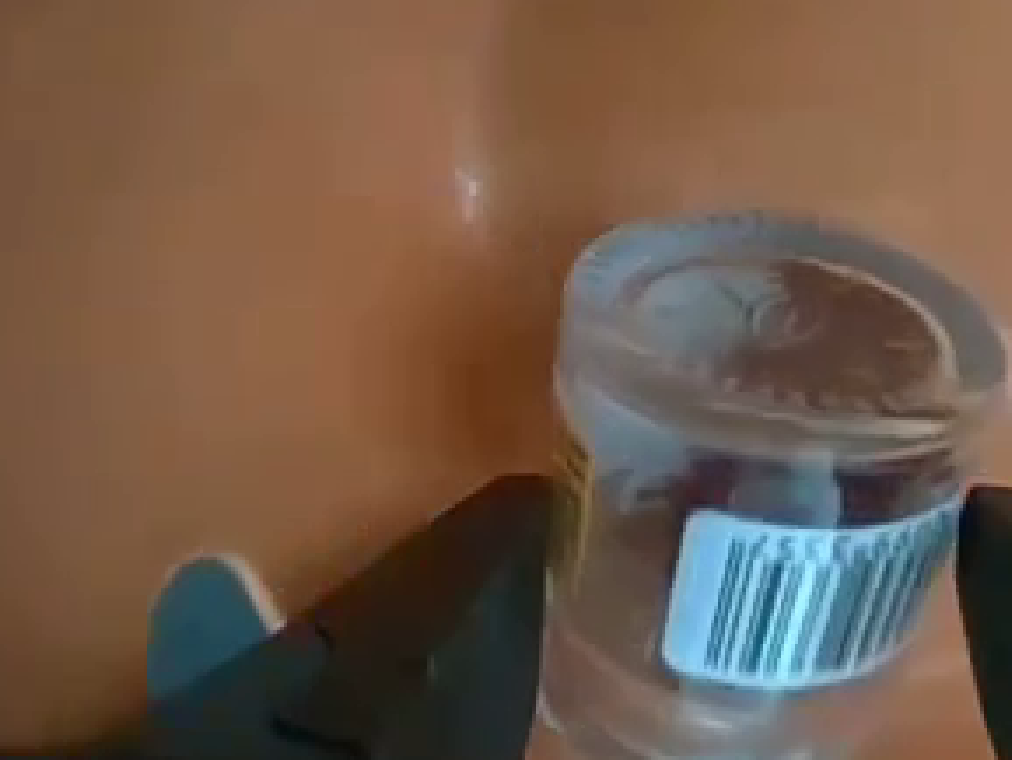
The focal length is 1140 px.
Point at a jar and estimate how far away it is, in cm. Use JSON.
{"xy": [754, 516], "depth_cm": 9.1}
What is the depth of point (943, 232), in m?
0.12
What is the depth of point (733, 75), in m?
0.12
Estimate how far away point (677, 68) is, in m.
0.12
